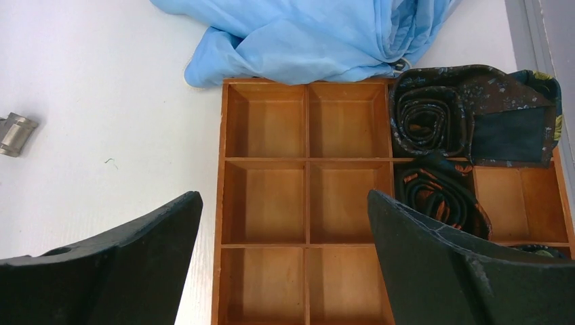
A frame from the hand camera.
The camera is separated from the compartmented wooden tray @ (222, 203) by 11 in.
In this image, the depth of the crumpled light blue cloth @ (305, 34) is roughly 10 in.
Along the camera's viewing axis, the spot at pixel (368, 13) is 10 in out.
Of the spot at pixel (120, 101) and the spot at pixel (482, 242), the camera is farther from the spot at pixel (120, 101).
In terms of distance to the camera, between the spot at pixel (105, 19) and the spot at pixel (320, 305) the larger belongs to the spot at pixel (105, 19).
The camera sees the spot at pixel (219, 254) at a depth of 11 in.
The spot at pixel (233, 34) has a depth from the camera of 12 in.
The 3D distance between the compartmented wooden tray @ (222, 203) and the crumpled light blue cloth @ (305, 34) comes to 7 in.
